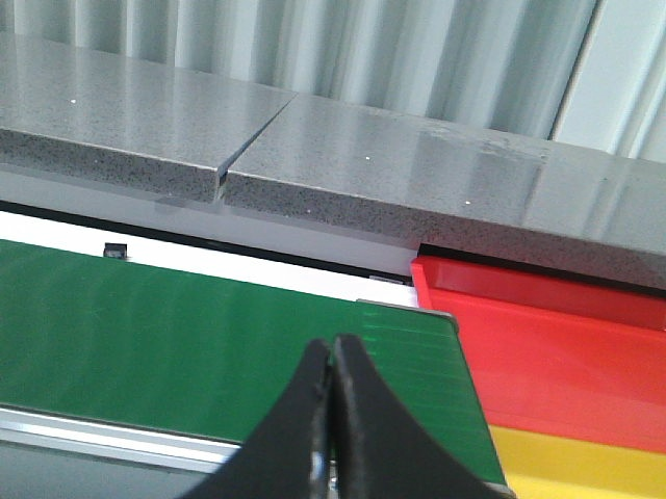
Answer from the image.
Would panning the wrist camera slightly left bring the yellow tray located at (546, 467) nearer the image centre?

no

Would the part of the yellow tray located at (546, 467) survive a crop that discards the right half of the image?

no

